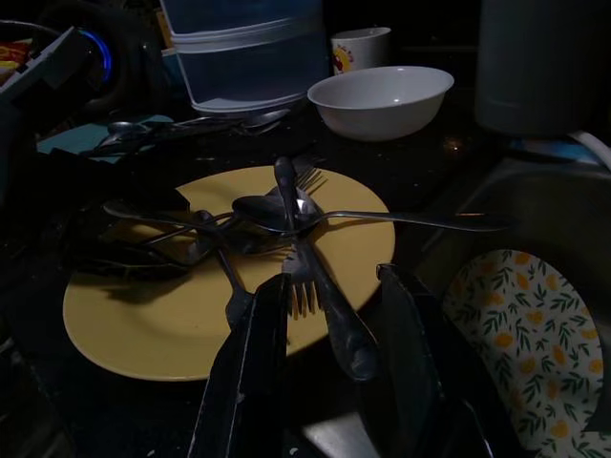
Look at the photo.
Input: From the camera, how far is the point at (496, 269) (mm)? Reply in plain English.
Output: I'd estimate 385 millimetres.
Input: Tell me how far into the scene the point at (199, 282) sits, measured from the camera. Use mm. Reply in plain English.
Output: Its depth is about 247 millimetres.
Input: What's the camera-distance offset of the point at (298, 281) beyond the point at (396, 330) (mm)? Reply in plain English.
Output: That's about 122 millimetres.
